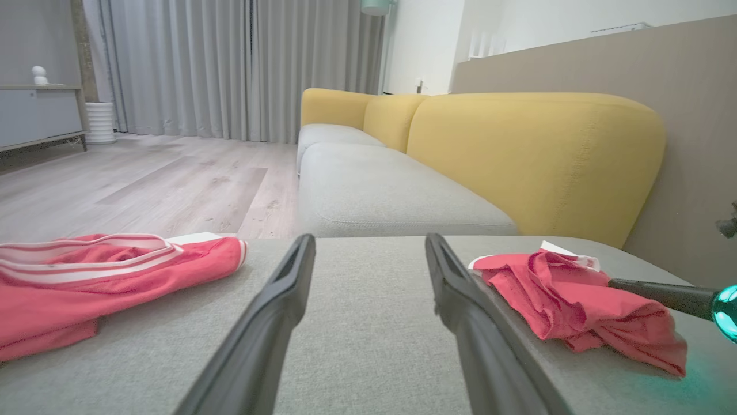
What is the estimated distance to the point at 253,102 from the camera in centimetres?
324.3

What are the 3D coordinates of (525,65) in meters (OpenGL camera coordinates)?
(0.683, 0.676, -1.206)

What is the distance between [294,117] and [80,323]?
11.532 ft

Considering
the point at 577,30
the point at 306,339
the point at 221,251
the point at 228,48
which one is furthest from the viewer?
the point at 228,48

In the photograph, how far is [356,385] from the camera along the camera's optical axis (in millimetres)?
208

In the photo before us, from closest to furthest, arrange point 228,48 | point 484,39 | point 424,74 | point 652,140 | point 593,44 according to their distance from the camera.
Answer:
point 652,140
point 593,44
point 484,39
point 424,74
point 228,48

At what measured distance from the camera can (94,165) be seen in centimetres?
184.5

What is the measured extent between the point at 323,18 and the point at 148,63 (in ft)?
6.307

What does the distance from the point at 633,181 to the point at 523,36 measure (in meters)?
1.298

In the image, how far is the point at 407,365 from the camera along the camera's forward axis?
0.229 metres

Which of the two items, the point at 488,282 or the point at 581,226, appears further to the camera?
the point at 581,226

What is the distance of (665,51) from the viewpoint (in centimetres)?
71.0

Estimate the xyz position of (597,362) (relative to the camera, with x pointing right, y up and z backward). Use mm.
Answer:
(213, -132, -253)

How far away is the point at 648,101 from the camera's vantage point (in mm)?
754

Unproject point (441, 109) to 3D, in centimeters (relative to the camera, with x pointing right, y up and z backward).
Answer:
(33.9, 51.9, -131.4)

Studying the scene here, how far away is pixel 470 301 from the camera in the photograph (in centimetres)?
8.2

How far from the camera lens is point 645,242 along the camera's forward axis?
2.474 ft

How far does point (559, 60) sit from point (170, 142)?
3212mm

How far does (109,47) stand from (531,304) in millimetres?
4155

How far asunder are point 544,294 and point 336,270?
8.73 inches

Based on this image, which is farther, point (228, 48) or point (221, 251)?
point (228, 48)

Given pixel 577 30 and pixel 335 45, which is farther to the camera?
pixel 335 45

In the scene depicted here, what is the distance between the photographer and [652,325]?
0.759ft
